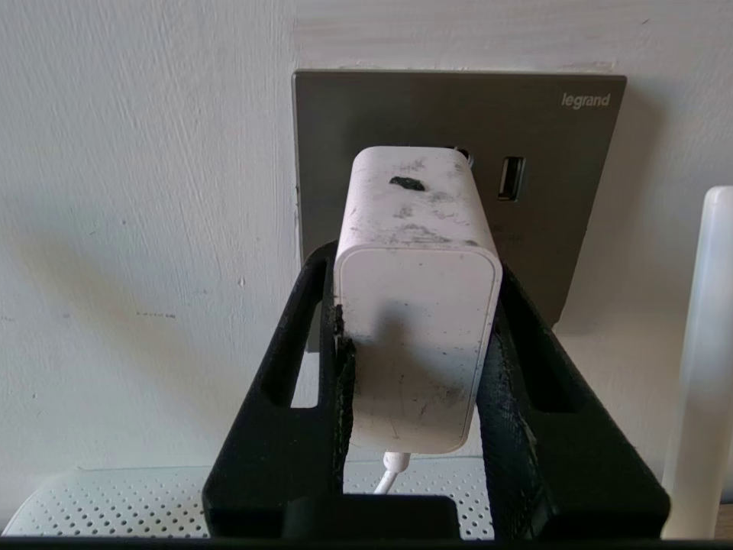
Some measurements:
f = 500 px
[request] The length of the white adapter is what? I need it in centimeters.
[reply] About 7.2 centimeters.
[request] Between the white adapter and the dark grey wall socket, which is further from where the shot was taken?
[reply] That would be the dark grey wall socket.
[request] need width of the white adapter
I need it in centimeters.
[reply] It's about 3.0 centimeters across.
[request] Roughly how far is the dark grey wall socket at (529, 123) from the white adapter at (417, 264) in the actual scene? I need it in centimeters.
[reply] I'd say 7.3 centimeters.
